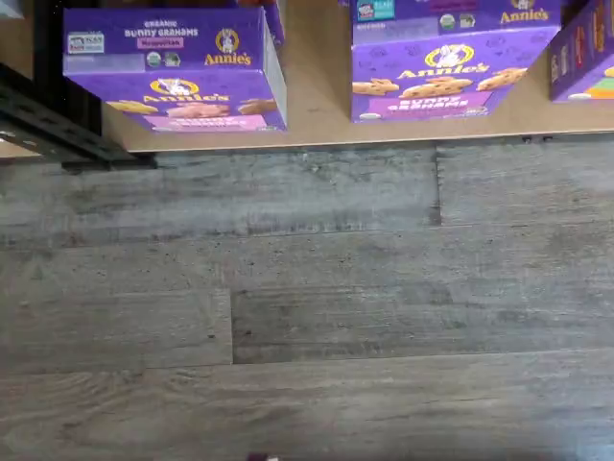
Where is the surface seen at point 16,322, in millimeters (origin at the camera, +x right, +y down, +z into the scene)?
(-341, 93, 665)

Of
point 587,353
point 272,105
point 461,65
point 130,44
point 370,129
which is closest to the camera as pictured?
point 130,44

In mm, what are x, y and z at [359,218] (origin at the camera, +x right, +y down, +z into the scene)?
(50, -25, 650)

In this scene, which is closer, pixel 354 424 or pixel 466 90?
pixel 466 90

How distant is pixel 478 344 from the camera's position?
24.88 inches

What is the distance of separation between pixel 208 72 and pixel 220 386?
37.6 cm

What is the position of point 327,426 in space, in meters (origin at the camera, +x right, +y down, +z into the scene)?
(0.013, 0.203, 0.636)

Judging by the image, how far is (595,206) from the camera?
0.637 meters

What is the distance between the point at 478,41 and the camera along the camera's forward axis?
1.301 feet

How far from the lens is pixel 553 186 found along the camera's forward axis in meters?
0.641

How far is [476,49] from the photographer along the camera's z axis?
0.407 m

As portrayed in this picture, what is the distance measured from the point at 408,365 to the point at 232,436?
0.209 m

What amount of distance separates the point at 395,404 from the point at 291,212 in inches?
9.48

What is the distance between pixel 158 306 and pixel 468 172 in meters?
0.380

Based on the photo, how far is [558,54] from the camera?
0.554 metres

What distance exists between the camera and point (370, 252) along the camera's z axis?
64.6cm

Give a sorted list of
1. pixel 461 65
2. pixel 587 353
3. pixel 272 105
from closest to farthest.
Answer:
1. pixel 461 65
2. pixel 272 105
3. pixel 587 353

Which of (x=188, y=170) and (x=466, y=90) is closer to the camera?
(x=466, y=90)

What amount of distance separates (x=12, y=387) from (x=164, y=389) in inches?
6.87

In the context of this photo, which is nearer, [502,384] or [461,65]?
[461,65]

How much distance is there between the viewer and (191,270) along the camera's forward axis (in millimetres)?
658

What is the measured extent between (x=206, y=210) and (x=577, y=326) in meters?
0.427

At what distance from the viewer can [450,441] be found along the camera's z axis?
0.626m
